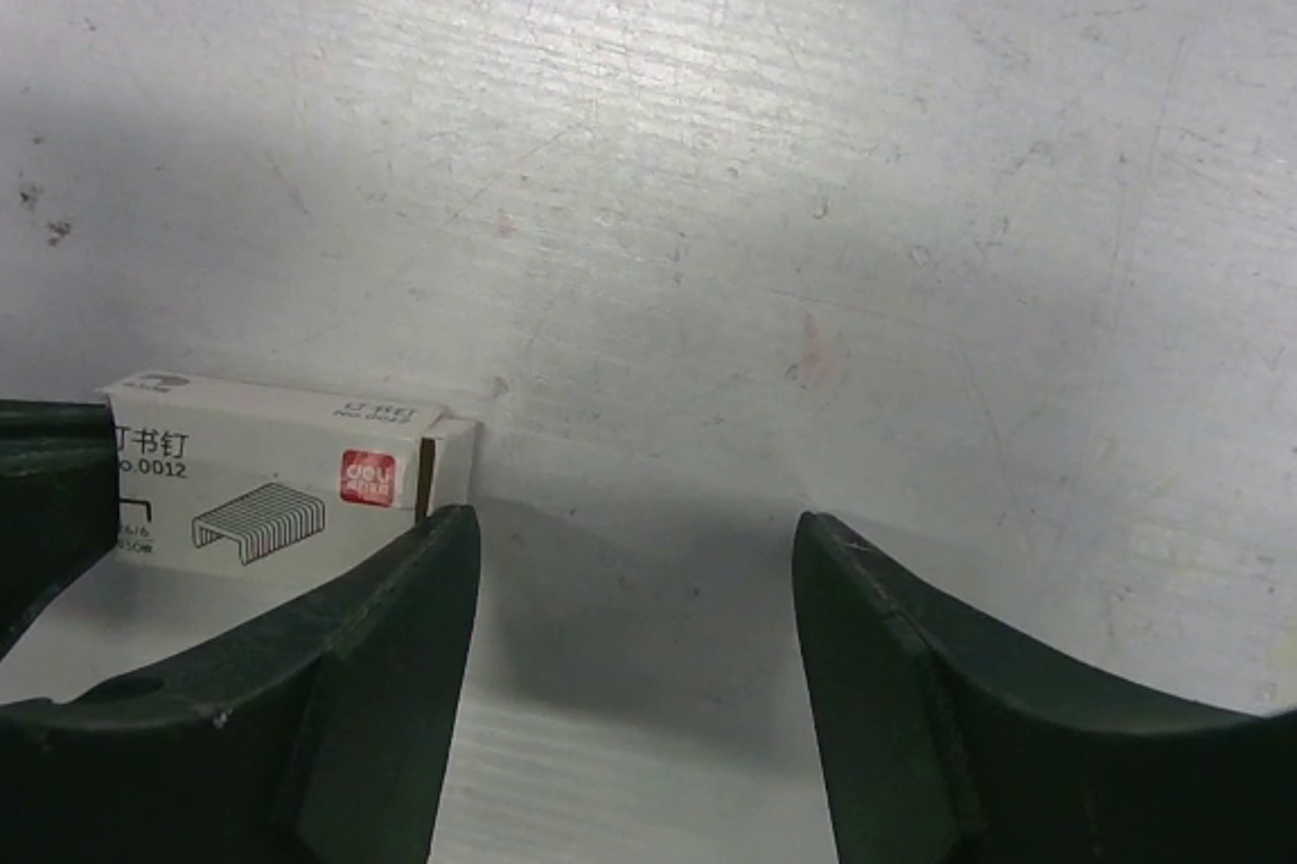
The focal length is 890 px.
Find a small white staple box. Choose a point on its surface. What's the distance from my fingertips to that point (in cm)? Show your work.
Where the fingertips would meet: pixel (634, 531), depth ≈ 14.9 cm
Small white staple box: pixel (246, 479), depth ≈ 13.9 cm
Ahead = object depth − fingertip depth = 13.9 − 14.9 = -1.0 cm
Right of the fingertips ≈ -6.1 cm
Down from the fingertips ≈ -0.9 cm
Straight-line distance = √(ahead² + right² + down²) = √((-1.0)² + (-6.1)² + (-0.9)²) = 6.2 cm
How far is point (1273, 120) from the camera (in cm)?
13.0
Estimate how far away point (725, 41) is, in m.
0.14
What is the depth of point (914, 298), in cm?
14.1
